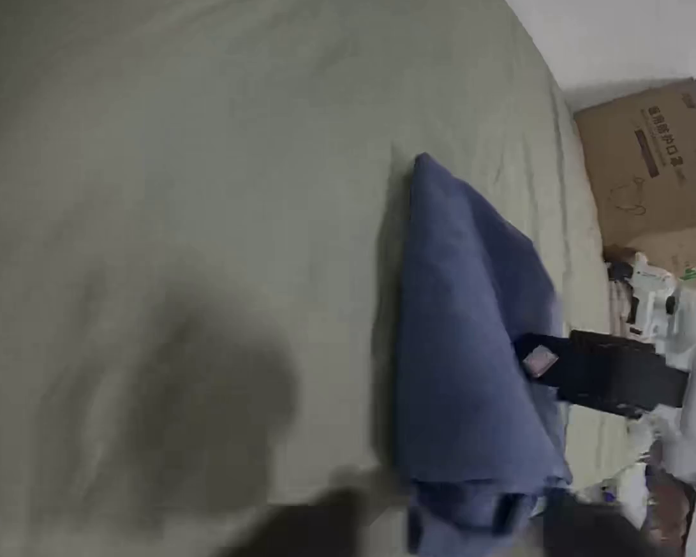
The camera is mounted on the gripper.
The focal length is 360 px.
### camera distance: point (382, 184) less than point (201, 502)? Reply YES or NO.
NO

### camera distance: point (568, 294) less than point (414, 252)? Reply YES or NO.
NO

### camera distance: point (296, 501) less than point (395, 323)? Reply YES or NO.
YES

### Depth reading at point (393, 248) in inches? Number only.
8.1

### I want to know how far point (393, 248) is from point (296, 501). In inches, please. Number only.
5.5

